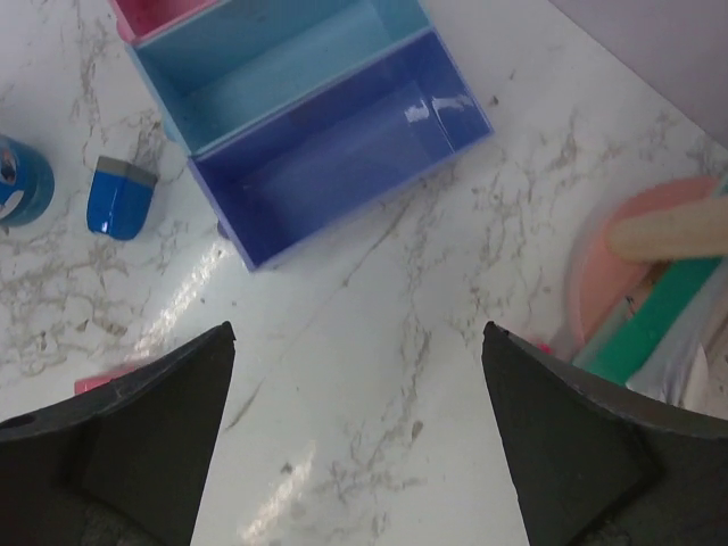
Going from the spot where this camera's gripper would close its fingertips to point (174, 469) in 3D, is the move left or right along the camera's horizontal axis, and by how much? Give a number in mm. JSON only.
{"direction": "left", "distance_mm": 41}

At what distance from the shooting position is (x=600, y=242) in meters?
0.309

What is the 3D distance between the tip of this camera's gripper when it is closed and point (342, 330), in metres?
0.183

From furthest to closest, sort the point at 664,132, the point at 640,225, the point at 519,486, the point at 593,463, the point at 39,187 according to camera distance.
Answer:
the point at 664,132, the point at 39,187, the point at 640,225, the point at 519,486, the point at 593,463

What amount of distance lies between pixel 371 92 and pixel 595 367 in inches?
9.35

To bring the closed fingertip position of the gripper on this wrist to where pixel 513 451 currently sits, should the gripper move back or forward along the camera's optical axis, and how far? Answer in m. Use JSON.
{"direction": "back", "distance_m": 0.030}

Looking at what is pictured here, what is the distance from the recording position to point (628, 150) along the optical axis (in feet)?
1.115

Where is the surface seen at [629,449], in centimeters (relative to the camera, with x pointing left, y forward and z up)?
(-4.2, 6.9, -2.7)

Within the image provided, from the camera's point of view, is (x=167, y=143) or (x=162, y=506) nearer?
(x=162, y=506)

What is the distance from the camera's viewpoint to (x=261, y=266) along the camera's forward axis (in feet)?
0.844

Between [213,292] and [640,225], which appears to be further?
[213,292]

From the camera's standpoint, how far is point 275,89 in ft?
1.084

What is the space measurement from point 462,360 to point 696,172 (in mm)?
234

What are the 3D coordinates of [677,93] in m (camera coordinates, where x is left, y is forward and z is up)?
(-0.238, 0.332, 0.136)

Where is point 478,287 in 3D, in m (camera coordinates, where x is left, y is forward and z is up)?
(-0.087, 0.335, -0.010)

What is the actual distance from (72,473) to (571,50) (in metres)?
0.398

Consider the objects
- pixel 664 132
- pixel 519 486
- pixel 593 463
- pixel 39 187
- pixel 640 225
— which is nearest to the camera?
pixel 593 463

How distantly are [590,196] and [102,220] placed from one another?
13.73 inches

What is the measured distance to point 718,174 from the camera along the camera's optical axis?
1.121ft

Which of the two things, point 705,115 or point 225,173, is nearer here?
point 225,173

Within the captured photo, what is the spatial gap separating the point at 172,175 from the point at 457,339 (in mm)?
246

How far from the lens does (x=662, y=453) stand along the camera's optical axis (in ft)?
0.201

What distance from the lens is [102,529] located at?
0.074 meters

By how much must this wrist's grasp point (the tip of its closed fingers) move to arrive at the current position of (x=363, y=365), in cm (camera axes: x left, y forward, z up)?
(-0.3, 18.2, -4.7)

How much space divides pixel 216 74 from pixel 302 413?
256 millimetres

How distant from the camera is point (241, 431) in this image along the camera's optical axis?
32.8 centimetres

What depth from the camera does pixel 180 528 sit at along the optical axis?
0.105 metres
